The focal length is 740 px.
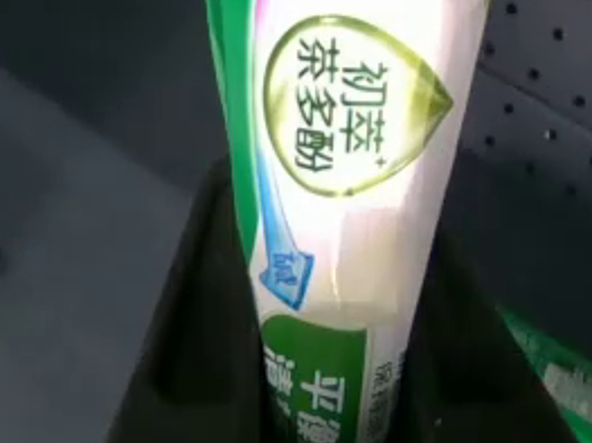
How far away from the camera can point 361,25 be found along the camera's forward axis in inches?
2.34

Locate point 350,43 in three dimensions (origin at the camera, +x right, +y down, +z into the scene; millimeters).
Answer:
(4, -14, 60)

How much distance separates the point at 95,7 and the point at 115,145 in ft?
0.356

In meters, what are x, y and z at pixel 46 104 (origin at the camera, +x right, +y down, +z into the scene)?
(-0.129, -0.060, 0.372)

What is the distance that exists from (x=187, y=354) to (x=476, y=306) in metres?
0.035

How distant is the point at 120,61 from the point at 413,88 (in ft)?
1.189

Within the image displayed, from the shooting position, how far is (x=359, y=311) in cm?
7.1

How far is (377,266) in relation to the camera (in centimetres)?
6.9

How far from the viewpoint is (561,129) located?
0.372 meters

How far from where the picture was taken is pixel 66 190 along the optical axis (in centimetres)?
34.2

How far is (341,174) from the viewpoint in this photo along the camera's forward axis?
0.213 ft

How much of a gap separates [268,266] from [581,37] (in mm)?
309

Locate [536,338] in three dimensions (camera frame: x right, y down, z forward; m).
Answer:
(0.091, 0.045, 0.288)

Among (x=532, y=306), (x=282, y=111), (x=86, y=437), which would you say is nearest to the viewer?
(x=282, y=111)

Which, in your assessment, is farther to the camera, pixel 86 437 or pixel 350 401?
pixel 86 437

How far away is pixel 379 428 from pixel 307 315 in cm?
1.8

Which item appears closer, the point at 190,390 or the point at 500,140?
the point at 190,390

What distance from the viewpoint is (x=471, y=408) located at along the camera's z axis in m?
0.078

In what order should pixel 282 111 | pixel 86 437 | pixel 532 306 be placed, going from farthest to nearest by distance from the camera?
pixel 532 306 → pixel 86 437 → pixel 282 111

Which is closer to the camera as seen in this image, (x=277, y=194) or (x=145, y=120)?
(x=277, y=194)

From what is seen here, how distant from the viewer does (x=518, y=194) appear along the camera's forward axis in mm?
400

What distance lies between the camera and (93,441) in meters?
0.276

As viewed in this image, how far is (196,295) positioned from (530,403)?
0.128 ft
